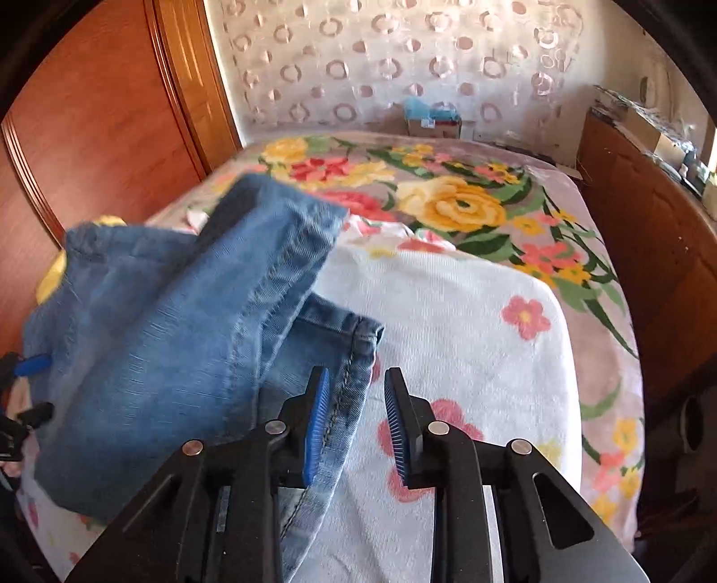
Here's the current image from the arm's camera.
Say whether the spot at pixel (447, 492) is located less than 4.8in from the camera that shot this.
yes
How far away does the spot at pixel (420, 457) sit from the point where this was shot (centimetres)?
about 6.6cm
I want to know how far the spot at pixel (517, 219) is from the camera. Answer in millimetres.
about 619mm
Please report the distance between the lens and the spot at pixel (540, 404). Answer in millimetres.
about 118mm
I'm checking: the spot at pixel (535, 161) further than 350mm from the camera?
yes
